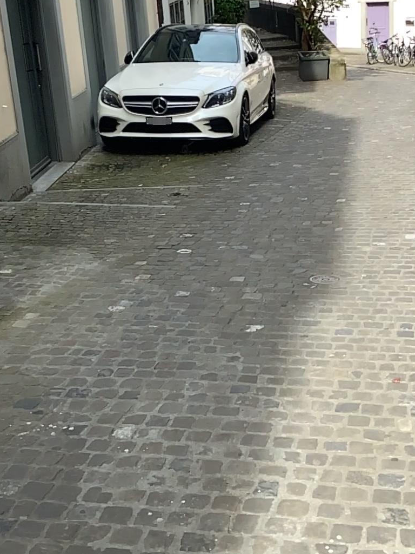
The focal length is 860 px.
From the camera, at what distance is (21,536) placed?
2685 mm

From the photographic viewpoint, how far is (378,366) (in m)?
3.75

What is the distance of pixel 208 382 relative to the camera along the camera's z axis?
3.67 metres

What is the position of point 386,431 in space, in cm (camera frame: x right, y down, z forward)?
(66, 57, 319)

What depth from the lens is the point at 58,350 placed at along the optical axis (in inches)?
162

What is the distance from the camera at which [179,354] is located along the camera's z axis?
3.99 m

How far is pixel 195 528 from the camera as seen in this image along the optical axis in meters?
2.67

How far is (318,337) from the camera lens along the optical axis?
411 cm

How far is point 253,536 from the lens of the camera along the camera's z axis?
8.58 ft

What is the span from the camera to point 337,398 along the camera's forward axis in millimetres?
3465

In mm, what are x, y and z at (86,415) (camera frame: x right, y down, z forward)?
(-469, 536, 3428)
